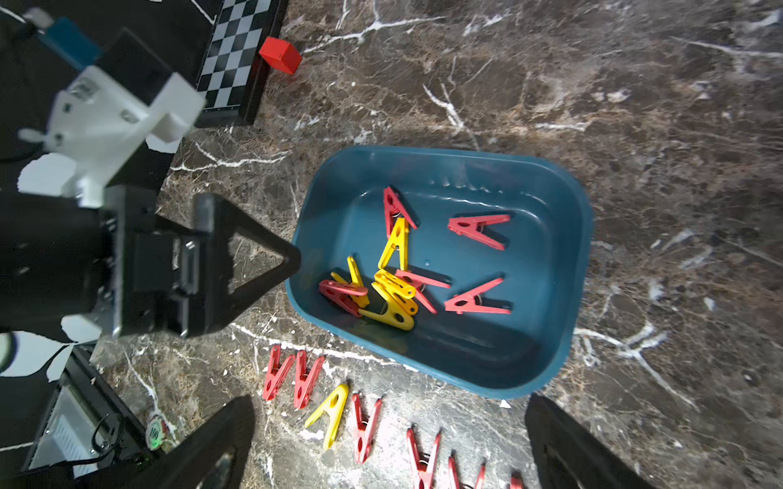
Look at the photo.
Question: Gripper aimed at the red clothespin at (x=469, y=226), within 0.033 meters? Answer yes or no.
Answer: No.

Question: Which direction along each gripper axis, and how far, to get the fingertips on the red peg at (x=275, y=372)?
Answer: You'd move 0.134 meters to the left, 0.177 meters down and 0.168 meters forward.

